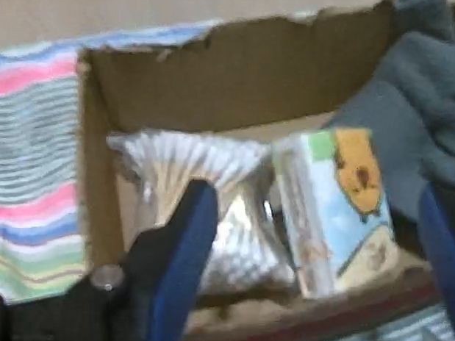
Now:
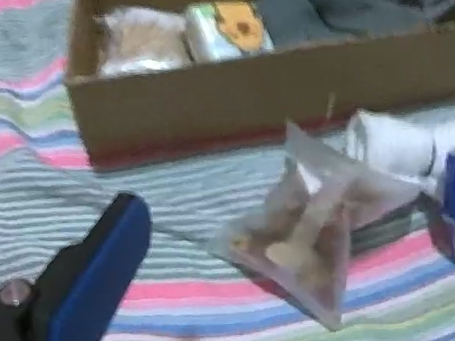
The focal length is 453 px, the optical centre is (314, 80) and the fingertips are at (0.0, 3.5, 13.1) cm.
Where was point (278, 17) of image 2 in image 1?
[384, 143]
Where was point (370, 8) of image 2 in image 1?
out of view
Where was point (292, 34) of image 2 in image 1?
[405, 170]
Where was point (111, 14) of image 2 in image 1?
[133, 138]
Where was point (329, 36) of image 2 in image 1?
out of view
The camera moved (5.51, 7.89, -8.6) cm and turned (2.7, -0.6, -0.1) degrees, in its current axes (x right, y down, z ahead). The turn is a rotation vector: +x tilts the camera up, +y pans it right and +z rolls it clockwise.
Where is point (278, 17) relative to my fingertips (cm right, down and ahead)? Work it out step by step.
Match in image 1: (384, 143)
Lens distortion: small
Without the rotation = (384, 143) rotated by (-2.7, 0.6, 0.1) degrees = (389, 165)
Parallax in y = 165 - 17 = 148 px
Pixels from centre = 165 - 80 = 85 px
Depth = (focal length × move down - pixels from centre × move ahead) / parallax = (453 × 7.89 - 85 × (-8.6)) / 148 = (3574.17 - (-731)) / 148 = 4305.17 / 148 = 29.1 cm
Right of the camera = (x - centre x) × depth / focal length = (278 - 314) × 29.1 / 453 = -2.3 cm
Down from the camera = (y - centre y) × depth / focal length = (17 - 80) × 29.1 / 453 = -4.0 cm
From the fingertips = (right, down, depth) - fingertips = (-2.3, -4.0, 29.1) - (0.0, 3.5, 13.1) = (-2.3, -7.5, 16.0) cm
Between the fingers? no
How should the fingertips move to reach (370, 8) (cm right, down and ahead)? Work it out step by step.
Match in image 1: out of view, so can't triangulate
Depth by eye ≈ 28.9 cm
Right of the camera = (x - centre x) × depth / focal length = (370 - 314) × 28.9 / 453 = 3.6 cm
Down from the camera = (y - centre y) × depth / focal length = (8 - 80) × 28.9 / 453 = -4.6 cm
From the fingertips = (right, down, depth) - fingertips = (3.6, -4.6, 28.9) - (0.0, 3.5, 13.1) = (3.6, -8.1, 15.8) cm
Between the fingers? no
